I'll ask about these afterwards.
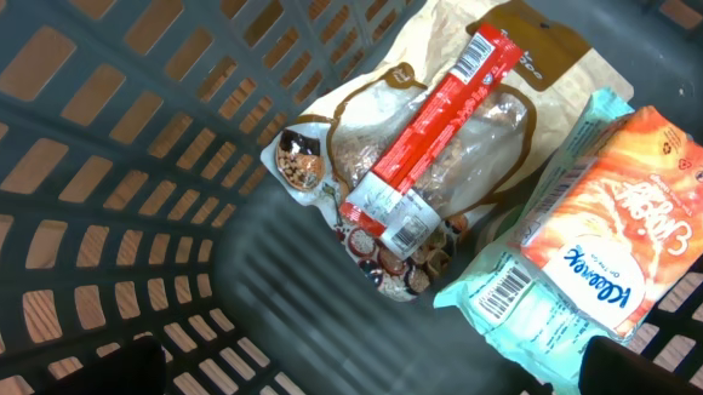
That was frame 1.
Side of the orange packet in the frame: right.
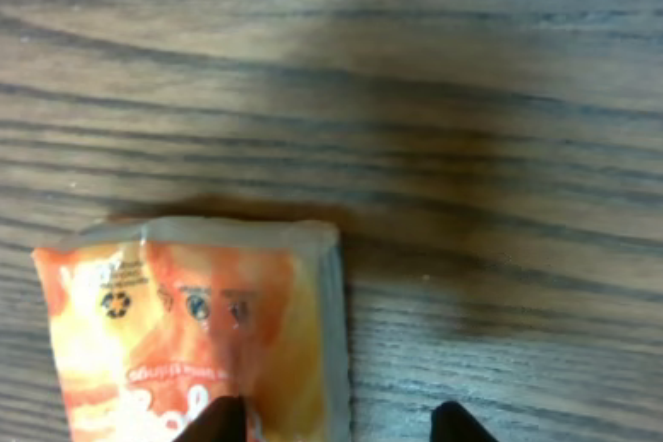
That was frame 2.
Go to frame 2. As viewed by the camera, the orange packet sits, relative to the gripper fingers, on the left.
